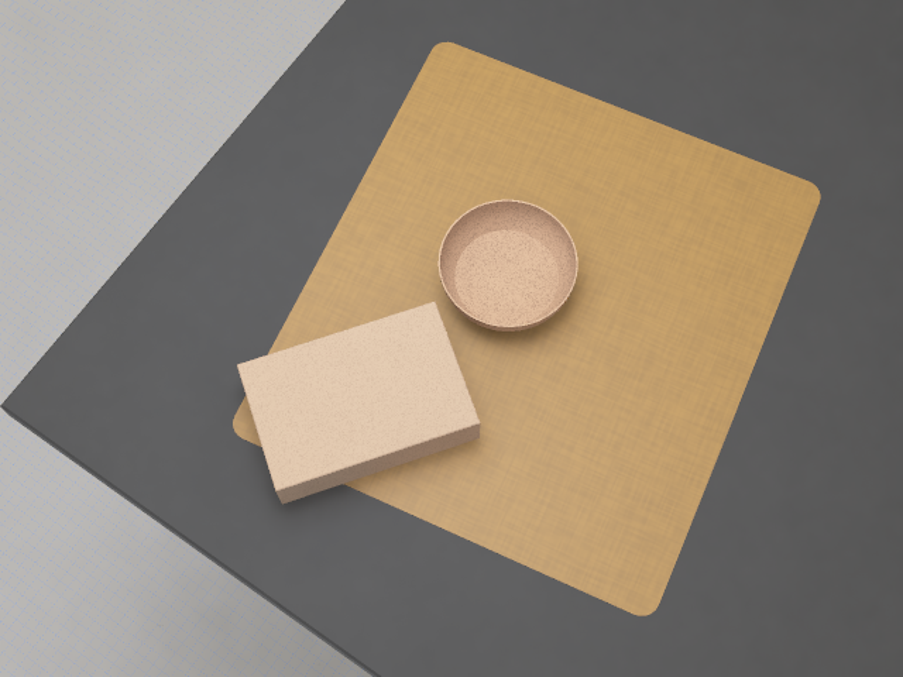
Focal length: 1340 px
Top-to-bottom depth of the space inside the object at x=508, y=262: 1.2 in
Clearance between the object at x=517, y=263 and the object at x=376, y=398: 0.5 in
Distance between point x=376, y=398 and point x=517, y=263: 6.8 in
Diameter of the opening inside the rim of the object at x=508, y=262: 4.2 in
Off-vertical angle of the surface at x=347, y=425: 90°
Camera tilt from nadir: 21°
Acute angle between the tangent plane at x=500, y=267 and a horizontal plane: 0°
